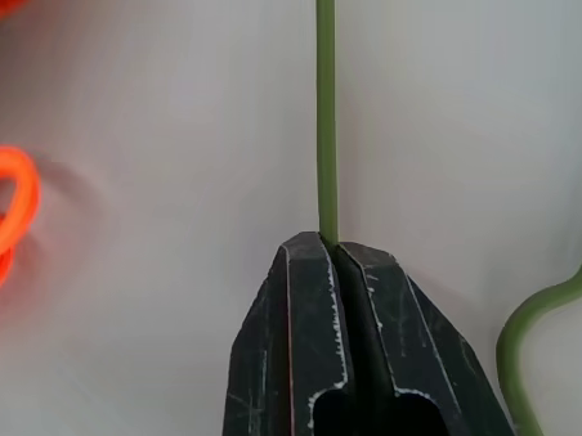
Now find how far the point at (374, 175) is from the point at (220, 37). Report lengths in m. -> around 0.054 meters
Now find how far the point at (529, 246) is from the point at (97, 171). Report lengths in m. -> around 0.099 meters
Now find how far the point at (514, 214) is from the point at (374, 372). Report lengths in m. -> around 0.066 meters
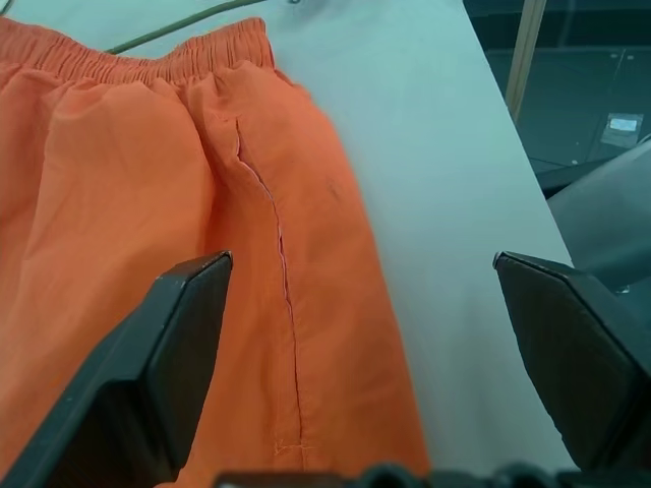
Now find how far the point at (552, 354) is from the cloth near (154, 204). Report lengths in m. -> around 0.132 meters
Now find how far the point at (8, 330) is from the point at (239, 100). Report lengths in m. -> around 0.119 meters
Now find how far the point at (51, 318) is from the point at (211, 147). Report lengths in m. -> around 0.082 meters
